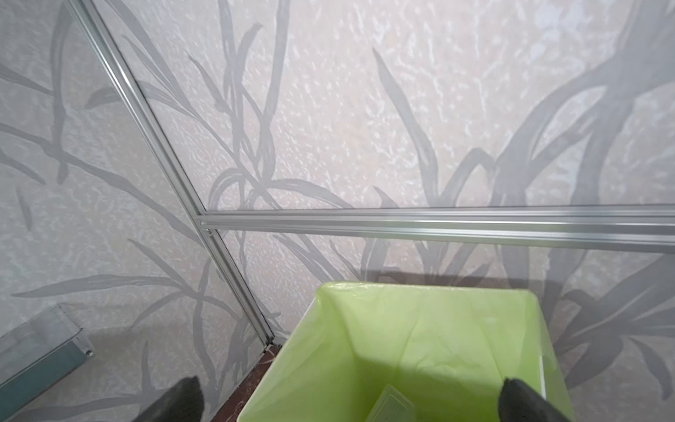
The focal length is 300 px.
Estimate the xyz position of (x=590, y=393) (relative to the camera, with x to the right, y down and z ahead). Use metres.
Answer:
(0.360, 0.243, 0.413)

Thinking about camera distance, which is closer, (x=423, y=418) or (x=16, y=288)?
(x=423, y=418)

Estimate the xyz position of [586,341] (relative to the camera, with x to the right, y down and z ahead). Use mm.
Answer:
(327, 160, 383)

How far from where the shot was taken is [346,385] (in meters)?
0.480

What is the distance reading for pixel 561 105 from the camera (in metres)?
0.283

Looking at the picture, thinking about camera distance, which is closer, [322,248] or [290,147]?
[290,147]

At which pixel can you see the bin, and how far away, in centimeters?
(392, 320), 44.1 centimeters

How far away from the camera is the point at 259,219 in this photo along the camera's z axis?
61.8 cm

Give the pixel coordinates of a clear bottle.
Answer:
[386, 417]

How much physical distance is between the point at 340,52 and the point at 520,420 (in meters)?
0.385

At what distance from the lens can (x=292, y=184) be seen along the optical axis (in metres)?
0.553

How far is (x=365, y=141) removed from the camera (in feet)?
1.387

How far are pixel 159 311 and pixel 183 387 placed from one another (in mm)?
749

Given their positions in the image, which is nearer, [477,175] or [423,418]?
[477,175]

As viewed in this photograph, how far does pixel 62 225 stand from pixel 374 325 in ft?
1.988

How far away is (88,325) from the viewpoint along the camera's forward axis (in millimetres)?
617

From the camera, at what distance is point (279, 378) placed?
36.6 centimetres

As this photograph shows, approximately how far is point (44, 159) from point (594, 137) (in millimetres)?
828

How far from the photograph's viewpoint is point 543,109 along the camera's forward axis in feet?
0.956
